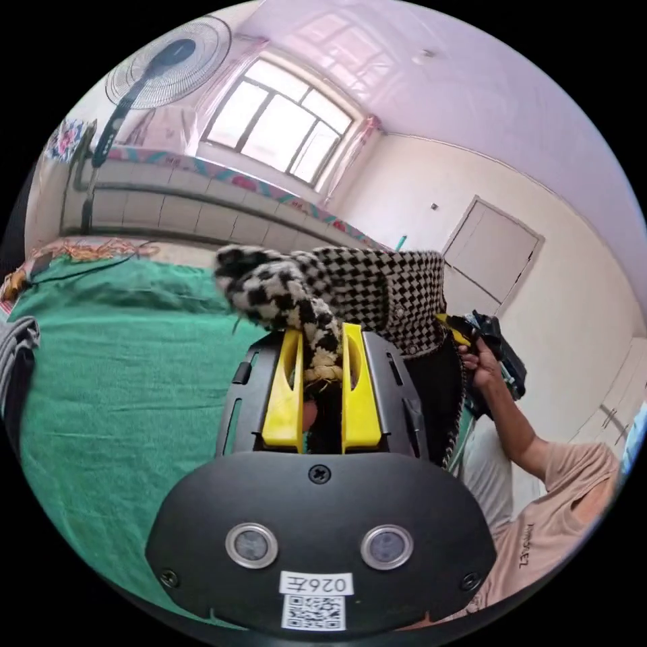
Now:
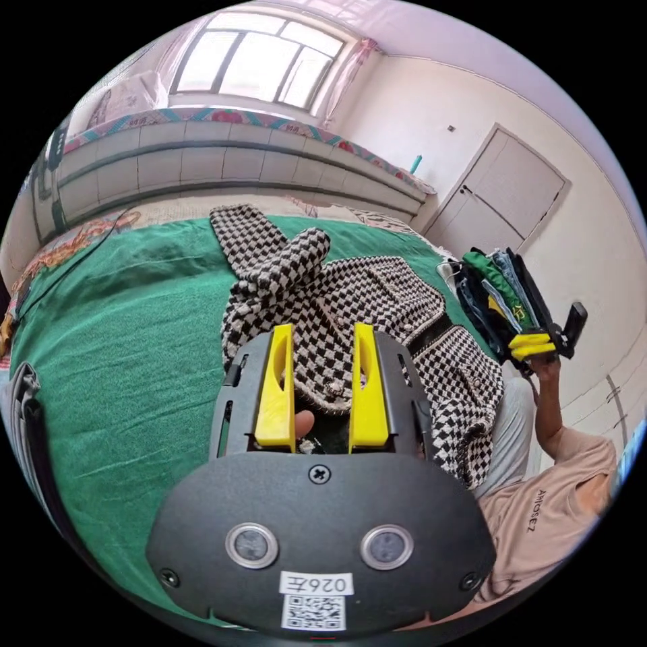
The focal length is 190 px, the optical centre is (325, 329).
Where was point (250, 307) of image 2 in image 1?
moved
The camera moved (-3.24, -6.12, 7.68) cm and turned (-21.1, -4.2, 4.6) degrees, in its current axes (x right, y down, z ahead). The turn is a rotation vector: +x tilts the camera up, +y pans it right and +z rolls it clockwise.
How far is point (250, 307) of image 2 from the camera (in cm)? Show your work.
Same point in image 1: it moved, so can't triangulate
Depth ≈ 30.4 cm
